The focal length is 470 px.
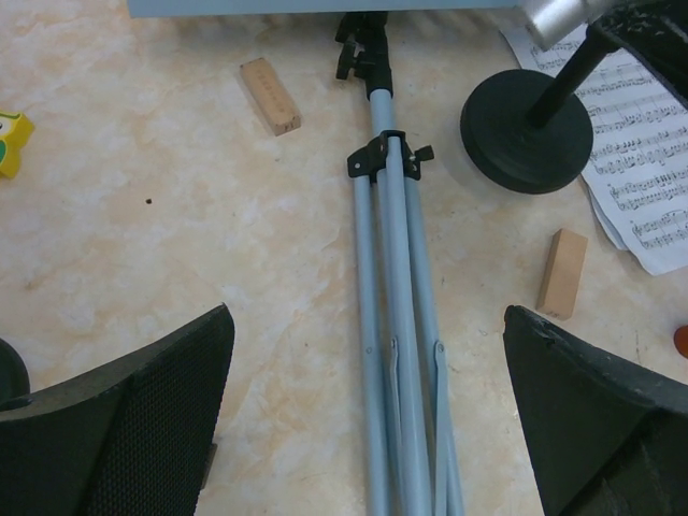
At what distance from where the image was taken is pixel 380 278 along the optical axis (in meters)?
0.370

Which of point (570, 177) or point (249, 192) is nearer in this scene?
point (570, 177)

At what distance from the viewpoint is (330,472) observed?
32.5cm

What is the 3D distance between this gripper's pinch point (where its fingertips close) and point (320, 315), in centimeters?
21.8

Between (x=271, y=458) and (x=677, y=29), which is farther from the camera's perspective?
(x=271, y=458)

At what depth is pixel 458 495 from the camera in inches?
11.93

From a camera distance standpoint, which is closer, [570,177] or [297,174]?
[570,177]

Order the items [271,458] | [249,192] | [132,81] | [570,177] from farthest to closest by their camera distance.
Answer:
[132,81] → [249,192] → [570,177] → [271,458]

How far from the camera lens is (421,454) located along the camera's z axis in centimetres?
28.5

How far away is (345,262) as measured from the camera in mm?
380

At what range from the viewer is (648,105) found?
45.7 centimetres

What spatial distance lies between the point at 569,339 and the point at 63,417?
10.6 centimetres

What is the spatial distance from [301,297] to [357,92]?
206 millimetres

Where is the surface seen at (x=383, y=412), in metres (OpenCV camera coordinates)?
(0.027, 0.107, 0.320)

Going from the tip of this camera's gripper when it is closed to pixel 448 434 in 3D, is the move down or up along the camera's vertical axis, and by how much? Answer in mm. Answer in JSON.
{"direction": "down", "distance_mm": 102}

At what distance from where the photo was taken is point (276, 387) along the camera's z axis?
0.343m

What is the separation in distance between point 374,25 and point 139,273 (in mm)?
303

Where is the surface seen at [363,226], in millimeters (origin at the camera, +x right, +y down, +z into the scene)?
(16, -25, 370)

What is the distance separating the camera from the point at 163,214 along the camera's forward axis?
38.6 cm

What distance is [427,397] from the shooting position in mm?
324

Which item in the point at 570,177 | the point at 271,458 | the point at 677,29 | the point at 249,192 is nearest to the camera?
the point at 677,29

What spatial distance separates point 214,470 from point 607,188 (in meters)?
0.406

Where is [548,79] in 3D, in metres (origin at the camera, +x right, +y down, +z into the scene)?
(0.171, -0.149, 0.376)

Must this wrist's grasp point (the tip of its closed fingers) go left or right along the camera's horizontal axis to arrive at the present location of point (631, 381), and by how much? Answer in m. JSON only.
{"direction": "right", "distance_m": 0.047}

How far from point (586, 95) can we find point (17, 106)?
1.744 ft

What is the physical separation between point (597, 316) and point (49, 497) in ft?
1.312

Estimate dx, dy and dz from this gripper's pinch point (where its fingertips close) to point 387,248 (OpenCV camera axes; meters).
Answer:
(0.024, -0.026, 0.189)
